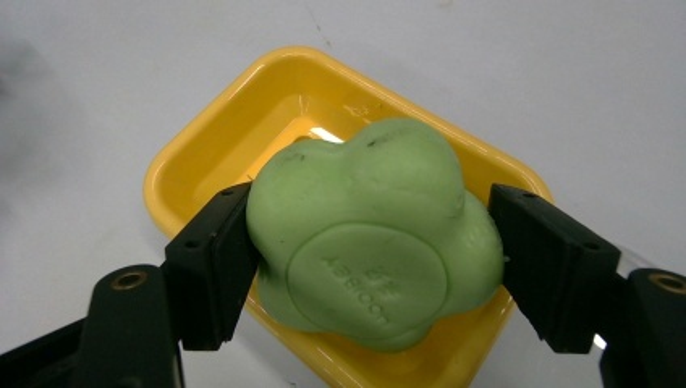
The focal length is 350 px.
<question>What does the lumpy green soap bar measure across, in millimeters? Roughly is fine.</question>
<answer>57 millimeters.</answer>
<question>Which one is more distant from the lens: the lumpy green soap bar or the yellow soap dish?</question>
<answer>The yellow soap dish.</answer>
